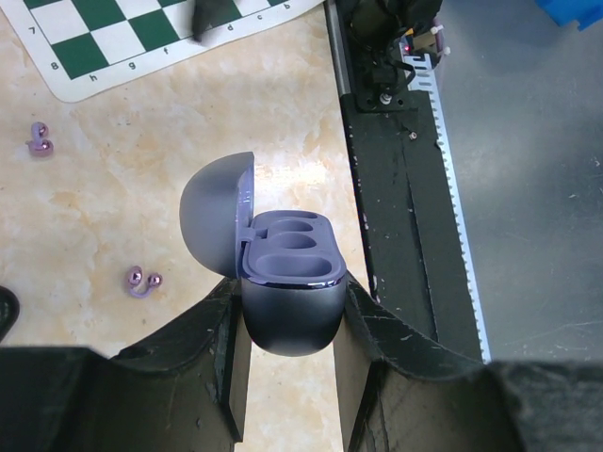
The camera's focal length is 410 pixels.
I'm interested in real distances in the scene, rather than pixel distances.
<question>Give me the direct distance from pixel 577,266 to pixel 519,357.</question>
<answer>Approximately 0.153 m.</answer>
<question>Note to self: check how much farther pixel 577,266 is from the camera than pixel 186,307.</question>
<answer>Approximately 0.164 m.</answer>
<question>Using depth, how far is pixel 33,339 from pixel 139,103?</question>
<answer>Approximately 0.224 m.</answer>
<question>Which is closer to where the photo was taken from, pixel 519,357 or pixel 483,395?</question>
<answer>Pixel 483,395.</answer>
